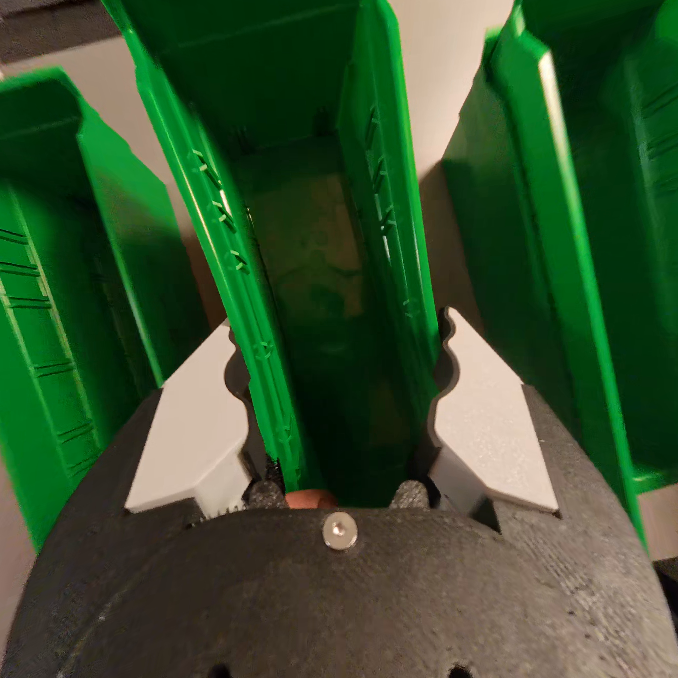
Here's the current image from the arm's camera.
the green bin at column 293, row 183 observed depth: 0.203 m.
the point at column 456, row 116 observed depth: 0.243 m.
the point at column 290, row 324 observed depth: 0.214 m.
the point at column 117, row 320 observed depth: 0.254 m.
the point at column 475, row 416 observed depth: 0.076 m.
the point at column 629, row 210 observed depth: 0.192 m.
